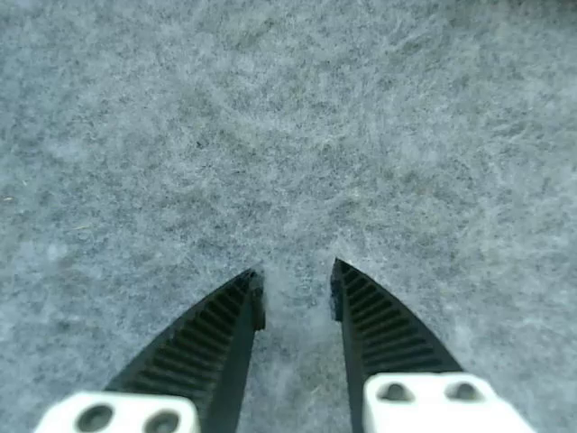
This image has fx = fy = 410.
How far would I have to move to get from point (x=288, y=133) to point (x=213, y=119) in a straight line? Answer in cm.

2.6 centimeters

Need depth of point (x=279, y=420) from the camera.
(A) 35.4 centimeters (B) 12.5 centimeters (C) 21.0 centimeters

(B)

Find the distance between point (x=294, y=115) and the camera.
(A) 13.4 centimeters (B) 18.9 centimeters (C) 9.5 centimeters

(A)

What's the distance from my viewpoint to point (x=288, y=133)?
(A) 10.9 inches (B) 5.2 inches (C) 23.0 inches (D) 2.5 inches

(B)

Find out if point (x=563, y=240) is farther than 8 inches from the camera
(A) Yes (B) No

(B)

